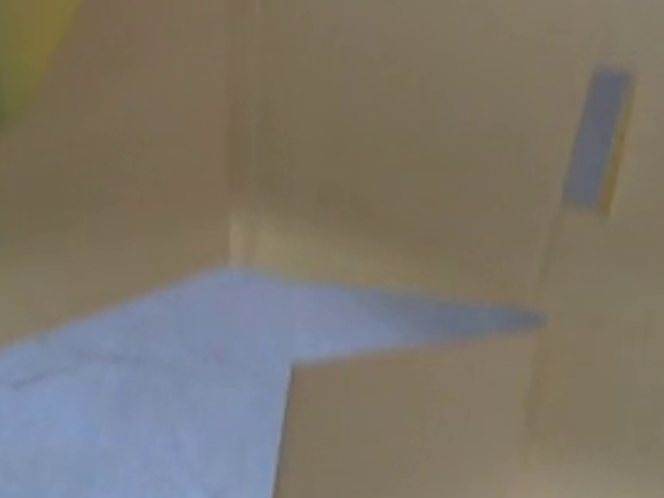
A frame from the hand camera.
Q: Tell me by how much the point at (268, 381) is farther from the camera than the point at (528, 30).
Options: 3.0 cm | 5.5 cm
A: 5.5 cm
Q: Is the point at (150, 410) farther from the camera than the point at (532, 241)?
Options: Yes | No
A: Yes
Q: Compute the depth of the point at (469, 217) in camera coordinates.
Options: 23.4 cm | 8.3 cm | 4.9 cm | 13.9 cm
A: 13.9 cm
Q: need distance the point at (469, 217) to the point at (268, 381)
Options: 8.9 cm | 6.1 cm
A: 6.1 cm
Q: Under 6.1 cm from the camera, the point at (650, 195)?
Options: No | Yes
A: No
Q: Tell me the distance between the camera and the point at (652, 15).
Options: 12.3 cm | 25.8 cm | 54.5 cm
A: 12.3 cm
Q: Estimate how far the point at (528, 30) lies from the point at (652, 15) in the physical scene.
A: 1.5 cm
